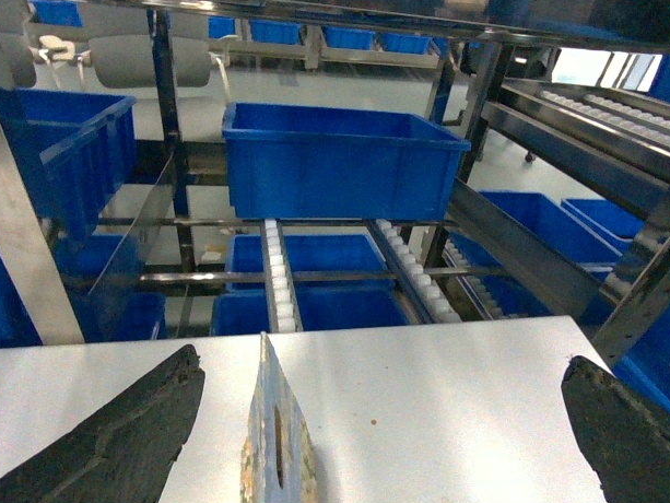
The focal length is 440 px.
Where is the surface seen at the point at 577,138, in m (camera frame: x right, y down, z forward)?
(0.456, -0.213, 0.814)

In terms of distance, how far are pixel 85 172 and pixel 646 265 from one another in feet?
2.614

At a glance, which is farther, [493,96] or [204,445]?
[493,96]

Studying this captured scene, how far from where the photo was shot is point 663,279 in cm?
57.3

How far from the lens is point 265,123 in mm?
1051

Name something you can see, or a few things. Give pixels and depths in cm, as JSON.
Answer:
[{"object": "flower gift bag", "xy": [273, 449], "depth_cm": 22.3}, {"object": "white table", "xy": [455, 407], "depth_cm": 41.3}]

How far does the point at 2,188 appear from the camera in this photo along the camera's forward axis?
316mm

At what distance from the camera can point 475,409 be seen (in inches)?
16.29

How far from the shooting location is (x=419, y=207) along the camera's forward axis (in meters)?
0.906

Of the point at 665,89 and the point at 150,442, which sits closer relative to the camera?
the point at 150,442

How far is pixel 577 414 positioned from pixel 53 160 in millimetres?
612

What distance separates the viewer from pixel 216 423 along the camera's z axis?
0.374 meters

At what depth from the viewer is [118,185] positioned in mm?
917

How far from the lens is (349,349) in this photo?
45.4 cm

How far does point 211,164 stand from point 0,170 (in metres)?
0.812

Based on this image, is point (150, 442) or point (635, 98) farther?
point (635, 98)

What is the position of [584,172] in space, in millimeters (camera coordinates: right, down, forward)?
(436, -138, 756)

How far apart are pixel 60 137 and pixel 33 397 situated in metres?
0.463
